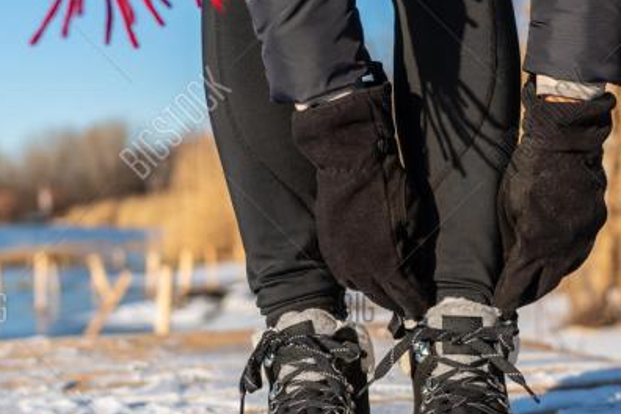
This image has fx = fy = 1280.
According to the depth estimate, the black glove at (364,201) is 101.4 cm from the camera.
